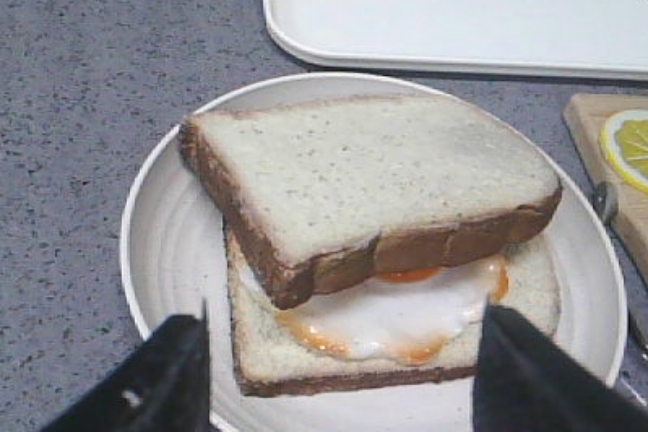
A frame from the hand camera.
width of the sandwich? 12.5 cm
Give me the range from the camera to the bread at column 335, row 194. 29.4 cm
So how far is the fried egg at column 400, row 315 from the bread at column 335, row 194? 5.2 cm
